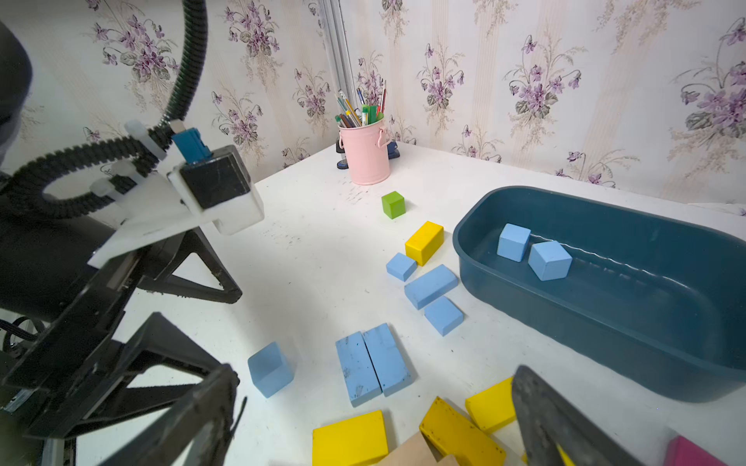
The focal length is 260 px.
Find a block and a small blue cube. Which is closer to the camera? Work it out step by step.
Block: at (351, 442), depth ≈ 21.2 cm
Small blue cube: at (550, 261), depth ≈ 30.3 cm
Depths: 21.2 < 30.3
Closer to the camera: block
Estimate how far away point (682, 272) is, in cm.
28.3
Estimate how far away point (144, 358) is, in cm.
13.6
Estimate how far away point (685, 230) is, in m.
0.272
